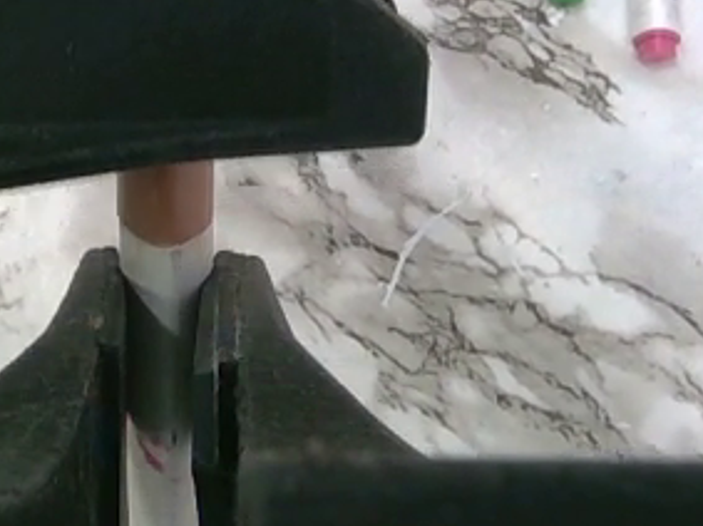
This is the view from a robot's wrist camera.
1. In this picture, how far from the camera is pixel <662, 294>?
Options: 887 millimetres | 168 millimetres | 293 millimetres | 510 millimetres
293 millimetres
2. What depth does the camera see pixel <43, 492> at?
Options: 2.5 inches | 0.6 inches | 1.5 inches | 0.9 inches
2.5 inches
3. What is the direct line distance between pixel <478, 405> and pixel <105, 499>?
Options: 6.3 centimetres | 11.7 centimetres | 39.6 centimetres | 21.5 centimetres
21.5 centimetres
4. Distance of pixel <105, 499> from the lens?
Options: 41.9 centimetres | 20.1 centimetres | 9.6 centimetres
9.6 centimetres
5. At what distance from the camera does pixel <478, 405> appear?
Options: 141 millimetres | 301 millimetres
301 millimetres
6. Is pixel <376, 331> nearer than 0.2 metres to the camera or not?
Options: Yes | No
No
